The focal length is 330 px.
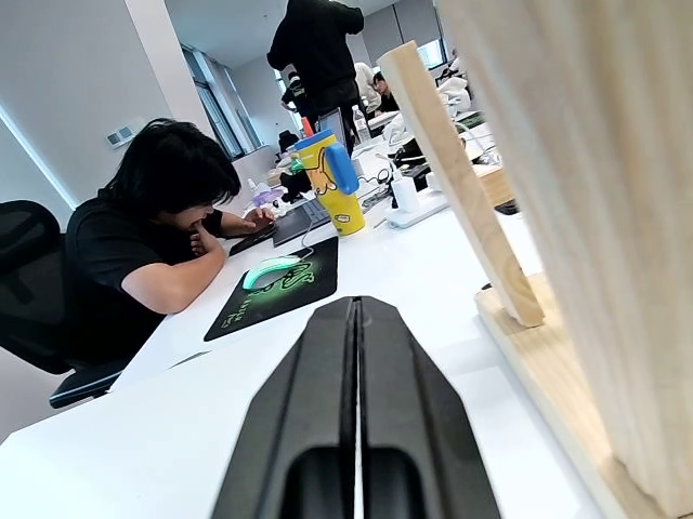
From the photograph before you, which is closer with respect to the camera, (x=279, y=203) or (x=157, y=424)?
(x=157, y=424)

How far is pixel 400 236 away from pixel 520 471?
450 millimetres

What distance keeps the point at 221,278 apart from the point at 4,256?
0.706 m

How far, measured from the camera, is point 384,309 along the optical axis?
85 mm

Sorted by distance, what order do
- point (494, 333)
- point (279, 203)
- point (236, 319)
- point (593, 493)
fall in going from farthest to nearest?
point (279, 203), point (236, 319), point (494, 333), point (593, 493)

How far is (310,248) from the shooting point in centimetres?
75.1

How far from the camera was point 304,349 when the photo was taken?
0.072 meters

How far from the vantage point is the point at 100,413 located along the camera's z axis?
0.467 metres

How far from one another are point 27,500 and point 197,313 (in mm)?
372

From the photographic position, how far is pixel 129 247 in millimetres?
761

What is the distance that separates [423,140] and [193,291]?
0.698m

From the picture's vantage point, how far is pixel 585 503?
174 millimetres

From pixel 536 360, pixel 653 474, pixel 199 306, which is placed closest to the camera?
pixel 653 474

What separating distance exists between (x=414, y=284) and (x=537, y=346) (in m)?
0.211

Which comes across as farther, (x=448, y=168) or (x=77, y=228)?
(x=77, y=228)

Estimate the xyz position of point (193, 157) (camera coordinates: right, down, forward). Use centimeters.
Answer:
(-40.9, -32.4, 83.9)

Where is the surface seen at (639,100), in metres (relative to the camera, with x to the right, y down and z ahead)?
(0.066, -0.042, 0.074)

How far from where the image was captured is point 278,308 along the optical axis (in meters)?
0.541

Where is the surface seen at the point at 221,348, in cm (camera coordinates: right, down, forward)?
(-20.1, 9.9, 50.0)

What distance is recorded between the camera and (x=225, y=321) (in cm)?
58.3

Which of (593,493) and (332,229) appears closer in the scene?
(593,493)

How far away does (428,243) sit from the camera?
1.733 feet

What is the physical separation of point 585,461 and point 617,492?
0.84 inches
